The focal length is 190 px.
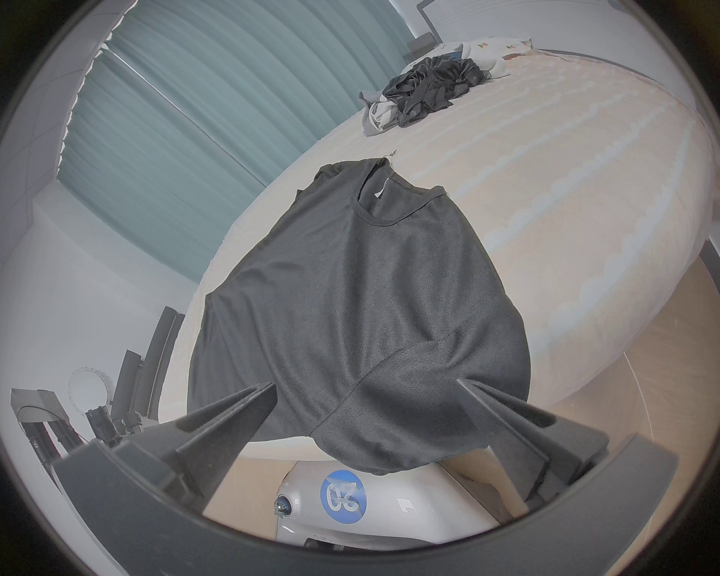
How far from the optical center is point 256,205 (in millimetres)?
988

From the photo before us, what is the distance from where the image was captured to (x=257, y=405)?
0.070 meters

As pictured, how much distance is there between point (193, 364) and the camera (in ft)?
1.193

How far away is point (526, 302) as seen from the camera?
0.100 metres

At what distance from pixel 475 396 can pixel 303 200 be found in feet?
1.422

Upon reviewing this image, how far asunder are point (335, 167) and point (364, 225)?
0.790 feet

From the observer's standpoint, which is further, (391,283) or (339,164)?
(339,164)

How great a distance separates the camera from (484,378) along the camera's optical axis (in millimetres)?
94

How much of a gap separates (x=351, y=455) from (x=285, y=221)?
41.9 cm

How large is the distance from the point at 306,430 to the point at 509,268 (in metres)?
0.203

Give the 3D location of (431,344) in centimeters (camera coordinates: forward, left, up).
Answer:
(12.0, -4.7, -3.7)

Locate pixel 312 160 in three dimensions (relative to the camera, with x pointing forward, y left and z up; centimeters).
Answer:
(72.6, 20.3, 54.0)

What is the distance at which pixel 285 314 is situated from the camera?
0.753 ft

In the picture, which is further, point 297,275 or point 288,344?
point 297,275

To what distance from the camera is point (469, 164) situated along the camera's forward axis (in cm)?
18.7

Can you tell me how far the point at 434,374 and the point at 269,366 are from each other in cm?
17.3

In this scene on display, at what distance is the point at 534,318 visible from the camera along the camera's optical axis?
0.305 ft

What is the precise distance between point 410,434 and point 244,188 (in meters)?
1.979

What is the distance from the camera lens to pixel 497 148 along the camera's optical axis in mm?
172

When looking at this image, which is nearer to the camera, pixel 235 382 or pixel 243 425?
pixel 243 425

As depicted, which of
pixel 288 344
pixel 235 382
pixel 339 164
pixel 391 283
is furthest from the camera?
pixel 339 164

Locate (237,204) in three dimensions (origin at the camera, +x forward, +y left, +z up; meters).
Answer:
(1.556, 1.151, 0.777)

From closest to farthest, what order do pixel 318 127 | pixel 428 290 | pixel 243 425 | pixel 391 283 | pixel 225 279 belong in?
pixel 243 425, pixel 428 290, pixel 391 283, pixel 225 279, pixel 318 127
